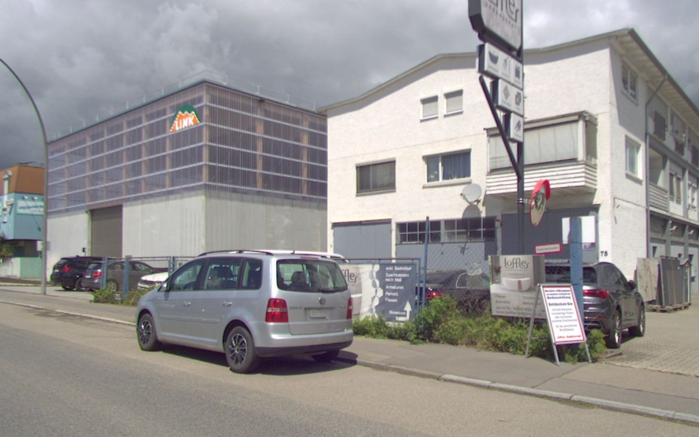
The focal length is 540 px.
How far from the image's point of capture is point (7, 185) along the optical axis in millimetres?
60864

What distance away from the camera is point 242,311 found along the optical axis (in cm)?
726

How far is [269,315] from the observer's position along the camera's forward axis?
704cm

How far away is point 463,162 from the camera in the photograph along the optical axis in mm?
23813

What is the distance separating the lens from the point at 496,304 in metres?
9.07

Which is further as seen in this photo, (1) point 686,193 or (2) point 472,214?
(1) point 686,193

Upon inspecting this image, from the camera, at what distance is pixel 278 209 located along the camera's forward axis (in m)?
38.2

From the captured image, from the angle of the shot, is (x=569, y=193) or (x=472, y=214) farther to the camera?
(x=472, y=214)

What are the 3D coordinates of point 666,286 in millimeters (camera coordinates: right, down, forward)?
(10947, 2274, 18333)

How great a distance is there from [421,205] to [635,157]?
9.18 meters

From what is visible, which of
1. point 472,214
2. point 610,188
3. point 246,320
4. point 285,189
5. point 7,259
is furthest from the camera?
point 7,259

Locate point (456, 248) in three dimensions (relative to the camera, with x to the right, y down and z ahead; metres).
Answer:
(4.57, 1.24, 23.04)

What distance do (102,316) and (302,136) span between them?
26.3 m

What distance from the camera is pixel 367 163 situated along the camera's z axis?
87.7 feet

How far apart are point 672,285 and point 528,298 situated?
531 inches

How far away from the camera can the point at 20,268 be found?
58.7 metres

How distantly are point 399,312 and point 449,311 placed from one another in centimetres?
97

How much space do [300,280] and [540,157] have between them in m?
13.9

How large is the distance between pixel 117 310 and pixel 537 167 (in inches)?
593

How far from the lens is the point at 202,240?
33868 mm

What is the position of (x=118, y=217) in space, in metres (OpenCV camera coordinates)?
(-17.70, -0.07, 42.45)

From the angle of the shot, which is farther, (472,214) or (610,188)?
(472,214)

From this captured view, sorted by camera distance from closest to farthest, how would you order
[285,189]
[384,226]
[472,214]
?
[472,214] → [384,226] → [285,189]
